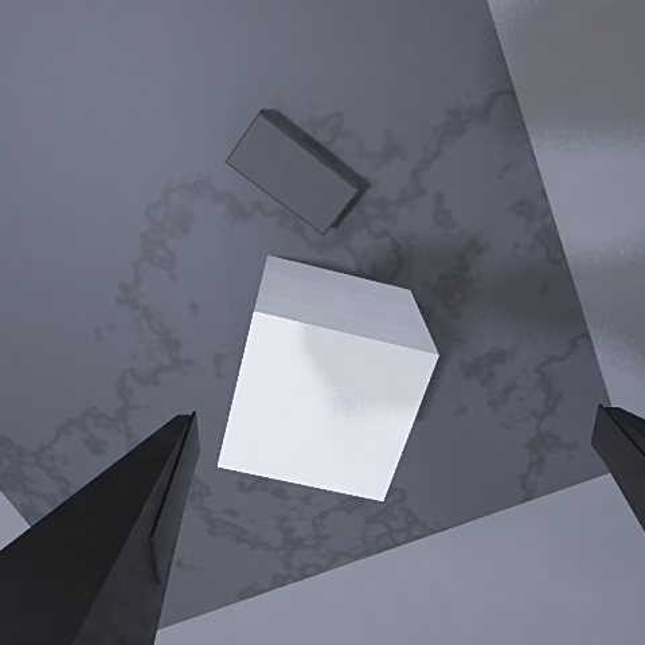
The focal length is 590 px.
shift to point the fingers at the block at (292, 172):
left by 23 mm; up by 35 mm
forward distance from the jaw tips along the gripper's pointing direction to the spot at (461, 112):
109 mm
the block at (328, 380) side-to-side offset from the fingertips:
left by 12 mm
sideways move to the spot at (461, 112):
right by 34 mm
distance from fingertips to the spot at (363, 258):
109 mm
